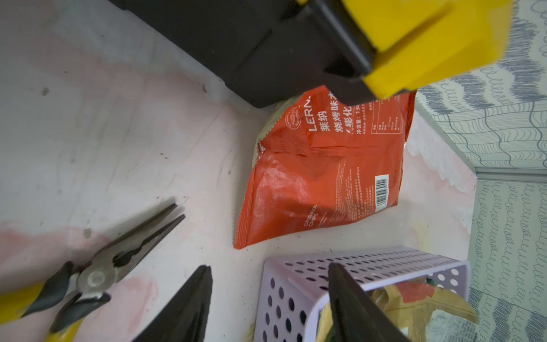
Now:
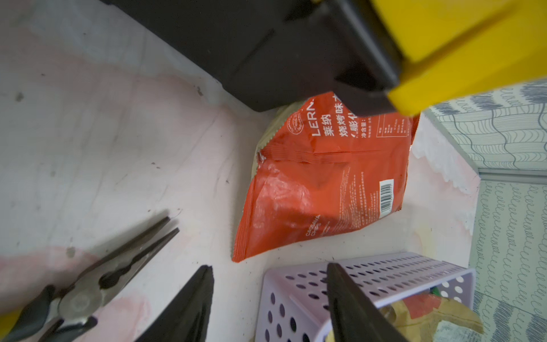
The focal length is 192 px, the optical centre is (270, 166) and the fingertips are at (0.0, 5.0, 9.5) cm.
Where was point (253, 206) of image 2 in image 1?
[254, 195]
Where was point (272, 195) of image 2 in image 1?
[271, 184]
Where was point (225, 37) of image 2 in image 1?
[228, 38]
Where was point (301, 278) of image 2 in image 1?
[300, 265]
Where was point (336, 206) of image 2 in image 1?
[332, 197]
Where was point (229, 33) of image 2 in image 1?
[232, 34]
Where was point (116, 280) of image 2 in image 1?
[128, 259]
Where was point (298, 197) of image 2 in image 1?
[295, 188]
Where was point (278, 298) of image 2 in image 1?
[278, 282]
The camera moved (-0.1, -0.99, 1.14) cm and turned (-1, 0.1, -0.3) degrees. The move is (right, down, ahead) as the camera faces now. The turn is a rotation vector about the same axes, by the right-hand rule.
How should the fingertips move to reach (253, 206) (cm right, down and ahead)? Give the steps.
Same point in image 1: (254, 195)
Lens distortion: small
With the camera's turn undone = (254, 195) rotated by (1, -0.1, 0.3) degrees = (254, 192)
Shift in y = 192 − 206 = -14 px
Pixels from centre = 192 − 166 = 26 px
Depth = (focal length × move down − pixels from centre × move ahead) / shift = (192 × (-0.99) − 26 × 1.14) / (-14) = (-190.08 − 29.64) / (-14) = -219.72 / (-14) = 15.7 cm
Right of the camera ≈ -1.3 cm
Down from the camera ≈ 3.0 cm
From the fingertips = (right, down, depth) − fingertips = (-1.3, 3.0, 15.7) − (0.0, 5.0, 9.5) = (-1.3, -2.0, 6.2) cm
Would closing now pinch that exact spot? no
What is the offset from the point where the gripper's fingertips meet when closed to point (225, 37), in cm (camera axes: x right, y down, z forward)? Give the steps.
Same point in image 1: (228, 38)
Lens distortion: small
With the camera's turn undone = (228, 38) rotated by (1, -0.1, 0.3) degrees = (228, 33)
Shift in y = 33 − 37 = -4 px, too small to triangulate
Depth ≈ 9.6 cm
Right of the camera ≈ -2.2 cm
Down from the camera ≈ -6.0 cm
From the fingertips = (right, down, depth) − fingertips = (-2.2, -6.0, 9.6) − (0.0, 5.0, 9.5) = (-2.2, -11.0, 0.1) cm
Would closing now pinch that exact spot? no
